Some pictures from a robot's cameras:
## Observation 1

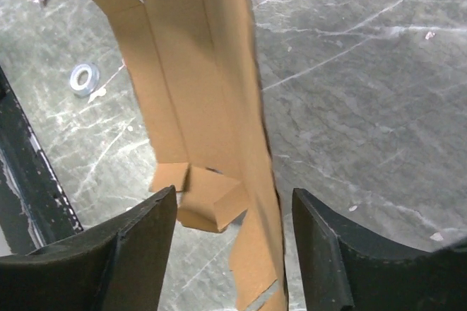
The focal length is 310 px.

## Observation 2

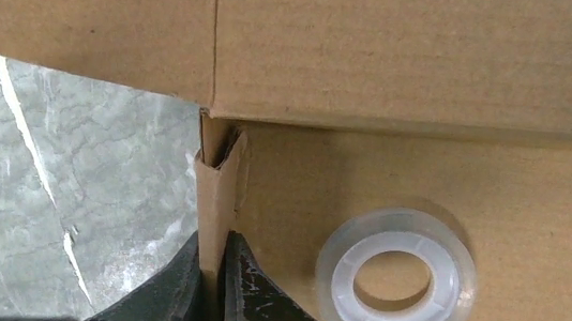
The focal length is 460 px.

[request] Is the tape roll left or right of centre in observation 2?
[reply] Right
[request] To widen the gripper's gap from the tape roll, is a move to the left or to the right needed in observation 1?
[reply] Right
